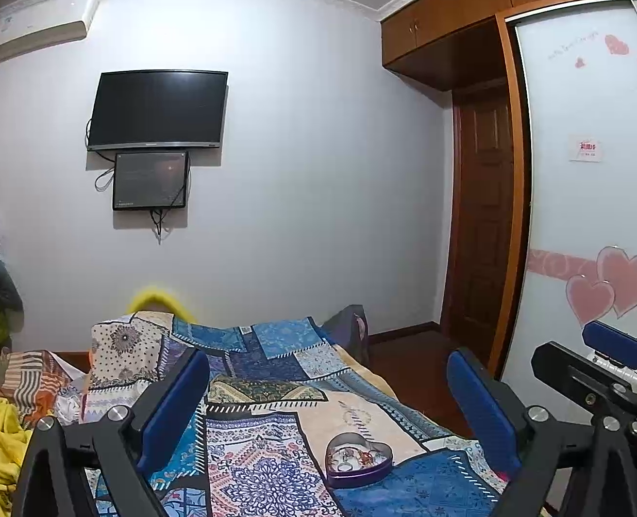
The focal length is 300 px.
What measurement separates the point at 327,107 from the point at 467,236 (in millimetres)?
1346

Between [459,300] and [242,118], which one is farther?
[459,300]

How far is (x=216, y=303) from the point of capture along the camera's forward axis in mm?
1574

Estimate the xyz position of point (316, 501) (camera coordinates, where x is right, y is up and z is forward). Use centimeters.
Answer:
(-0.5, -31.7, 29.4)

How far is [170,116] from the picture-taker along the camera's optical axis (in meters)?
1.251

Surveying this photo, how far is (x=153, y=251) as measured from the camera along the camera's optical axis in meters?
1.391

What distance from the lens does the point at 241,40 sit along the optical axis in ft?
4.513

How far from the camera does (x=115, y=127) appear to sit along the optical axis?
1.131 metres

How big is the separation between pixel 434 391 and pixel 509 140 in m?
1.697

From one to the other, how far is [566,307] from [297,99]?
5.718 ft

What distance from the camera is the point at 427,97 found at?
200.2 centimetres

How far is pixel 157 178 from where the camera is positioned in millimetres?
1279

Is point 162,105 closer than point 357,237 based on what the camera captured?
Yes

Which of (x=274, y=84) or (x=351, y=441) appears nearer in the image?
(x=351, y=441)

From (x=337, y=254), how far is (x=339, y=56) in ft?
4.384

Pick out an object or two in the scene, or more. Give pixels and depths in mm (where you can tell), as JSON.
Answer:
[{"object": "dark television", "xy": [158, 110], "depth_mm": 1214}, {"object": "smaller screen", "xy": [150, 180], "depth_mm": 1265}, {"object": "wardrobe sliding door", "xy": [594, 197]}, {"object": "heart-shaped purple tin", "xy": [359, 460], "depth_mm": 359}, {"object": "patchwork bedspread", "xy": [250, 478], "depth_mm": 330}]

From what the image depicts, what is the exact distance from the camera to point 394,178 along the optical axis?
196.9 centimetres

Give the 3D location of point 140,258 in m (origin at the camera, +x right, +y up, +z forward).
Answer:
(-0.929, 0.008, 1.362)
